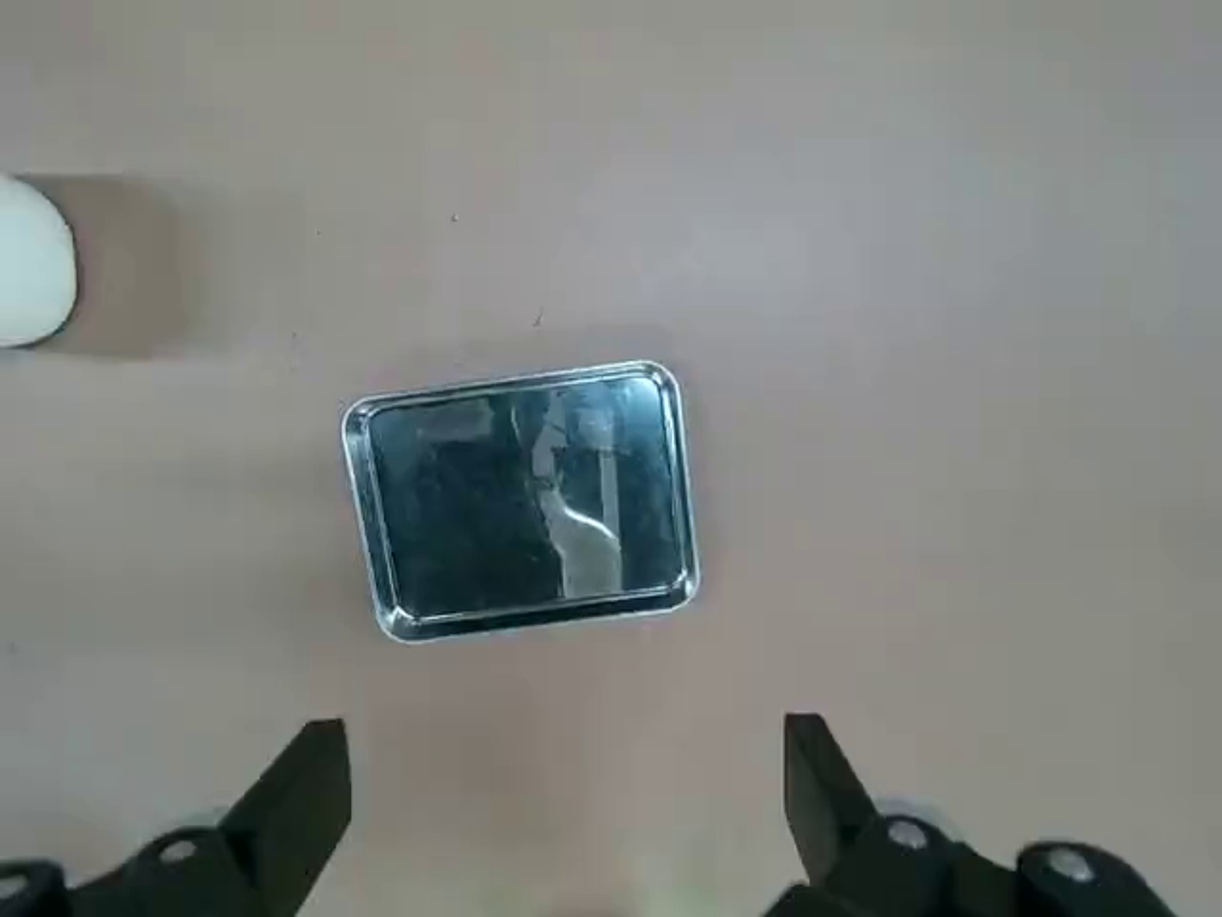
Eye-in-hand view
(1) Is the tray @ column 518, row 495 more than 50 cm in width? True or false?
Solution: False
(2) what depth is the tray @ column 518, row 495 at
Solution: 23.5 in
